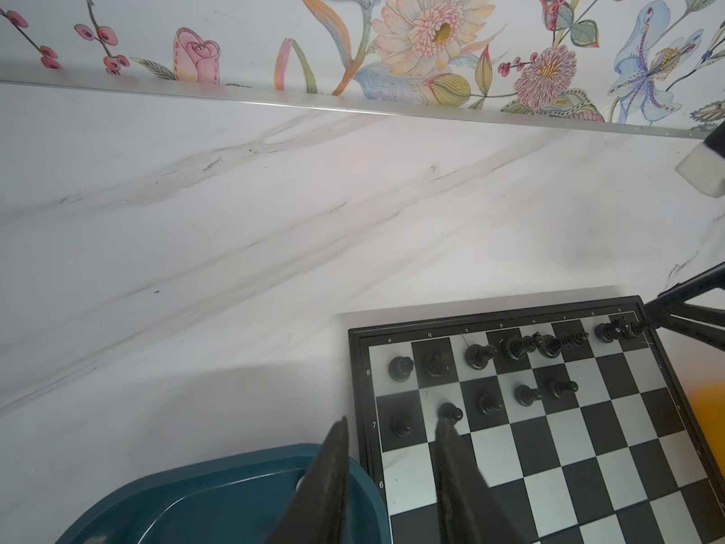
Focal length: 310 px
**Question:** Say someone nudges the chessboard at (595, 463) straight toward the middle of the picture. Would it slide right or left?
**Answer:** left

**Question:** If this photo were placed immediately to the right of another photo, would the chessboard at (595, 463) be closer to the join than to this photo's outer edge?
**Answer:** no

